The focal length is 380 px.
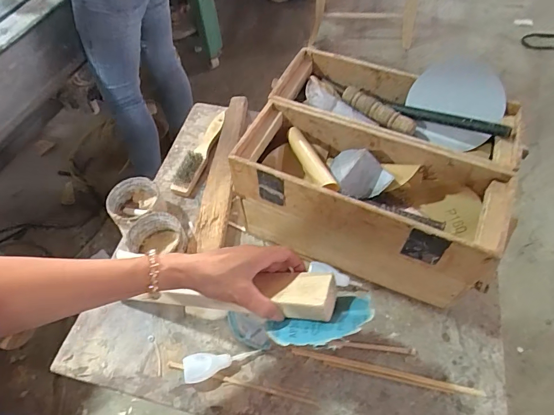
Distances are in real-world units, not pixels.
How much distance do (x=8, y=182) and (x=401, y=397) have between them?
1.641 meters

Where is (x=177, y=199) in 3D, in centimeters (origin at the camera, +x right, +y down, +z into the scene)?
(-16.8, -1.4, 64.5)

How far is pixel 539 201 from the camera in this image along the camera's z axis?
1.431 meters

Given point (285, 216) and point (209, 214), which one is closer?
point (285, 216)

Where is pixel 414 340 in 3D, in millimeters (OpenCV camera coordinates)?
(183, 177, 506)

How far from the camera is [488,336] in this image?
50.5cm

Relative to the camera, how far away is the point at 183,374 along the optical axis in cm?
48.7

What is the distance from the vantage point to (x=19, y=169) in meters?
1.524

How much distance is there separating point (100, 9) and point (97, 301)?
83.6cm

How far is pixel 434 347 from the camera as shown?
1.638 ft

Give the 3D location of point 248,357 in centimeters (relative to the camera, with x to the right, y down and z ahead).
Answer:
(-3.7, 19.6, 49.8)

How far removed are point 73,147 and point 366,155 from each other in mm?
1425

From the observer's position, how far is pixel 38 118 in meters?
1.417

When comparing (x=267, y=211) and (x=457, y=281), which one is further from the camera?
(x=267, y=211)

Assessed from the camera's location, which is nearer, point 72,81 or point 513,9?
point 72,81

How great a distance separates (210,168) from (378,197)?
29.6 centimetres

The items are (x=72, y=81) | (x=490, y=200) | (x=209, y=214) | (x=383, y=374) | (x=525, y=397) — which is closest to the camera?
(x=490, y=200)

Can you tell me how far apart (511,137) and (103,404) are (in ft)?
3.768

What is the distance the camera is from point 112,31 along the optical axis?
3.185 feet

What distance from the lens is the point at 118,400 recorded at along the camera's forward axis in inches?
41.43

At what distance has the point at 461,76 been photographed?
0.502 metres

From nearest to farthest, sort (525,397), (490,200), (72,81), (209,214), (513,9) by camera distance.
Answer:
(490,200) < (209,214) < (525,397) < (72,81) < (513,9)

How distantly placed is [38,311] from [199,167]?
1.215 feet
